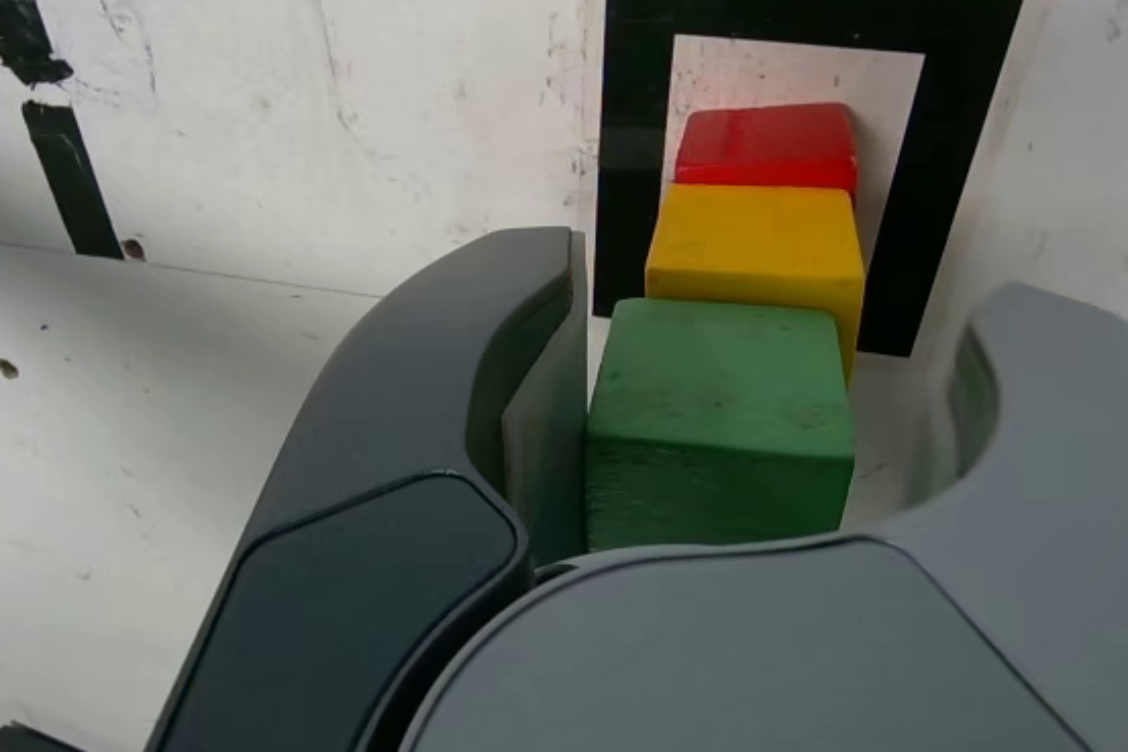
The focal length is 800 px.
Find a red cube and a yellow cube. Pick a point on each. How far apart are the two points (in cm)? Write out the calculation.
Red cube: at (767, 147), depth: about 18.2 cm
Yellow cube: at (757, 245), depth: about 15.0 cm
Difference in the image plane: about 2.8 cm
Depth difference = 18.2 - 15.0 = 3.2 cm
Total distance = sqrt(difference in the image plane^2 + depth difference^2) = sqrt(2.8^2 + 3.2^2) = 4.3 cm
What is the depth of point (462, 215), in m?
0.244
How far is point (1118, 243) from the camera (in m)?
0.206
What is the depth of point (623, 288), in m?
0.246
